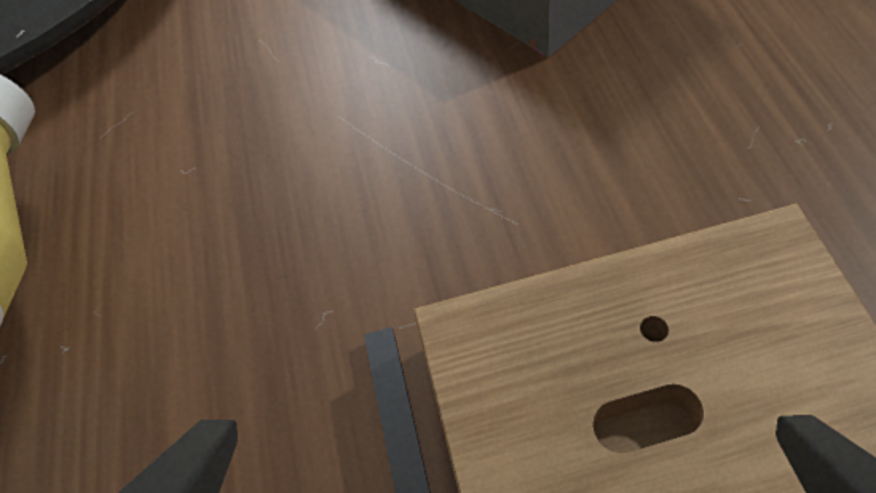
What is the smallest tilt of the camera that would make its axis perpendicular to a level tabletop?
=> About 32°.
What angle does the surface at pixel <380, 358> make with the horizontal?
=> About 0°.
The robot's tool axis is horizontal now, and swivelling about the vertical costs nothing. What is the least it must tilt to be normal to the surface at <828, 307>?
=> About 90°.
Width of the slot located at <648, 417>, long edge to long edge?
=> About 12 millimetres.
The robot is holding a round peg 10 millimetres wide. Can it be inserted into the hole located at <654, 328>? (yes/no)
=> No.
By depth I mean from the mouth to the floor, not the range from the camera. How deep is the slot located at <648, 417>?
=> About 13 millimetres.
